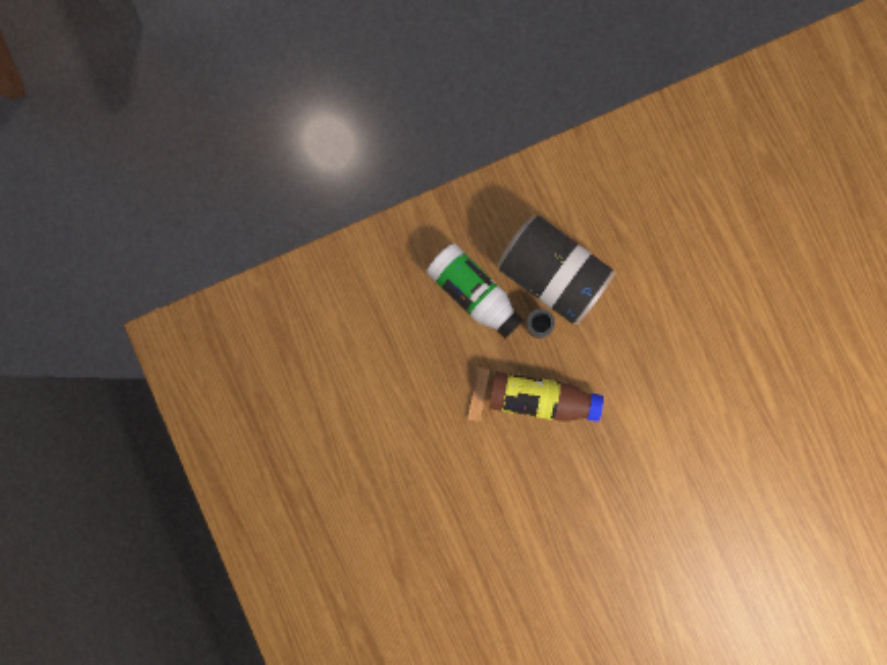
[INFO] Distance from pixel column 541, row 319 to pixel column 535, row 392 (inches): 4
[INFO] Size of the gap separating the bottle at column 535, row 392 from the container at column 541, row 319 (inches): 2
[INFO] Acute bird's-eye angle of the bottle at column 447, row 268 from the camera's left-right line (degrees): 45
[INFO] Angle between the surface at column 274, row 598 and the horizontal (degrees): 0
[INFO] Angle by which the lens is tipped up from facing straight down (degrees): 7
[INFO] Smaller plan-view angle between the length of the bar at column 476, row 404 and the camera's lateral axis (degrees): 78
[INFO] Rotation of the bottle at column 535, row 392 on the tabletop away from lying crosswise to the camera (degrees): 10
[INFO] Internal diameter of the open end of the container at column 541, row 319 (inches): 1
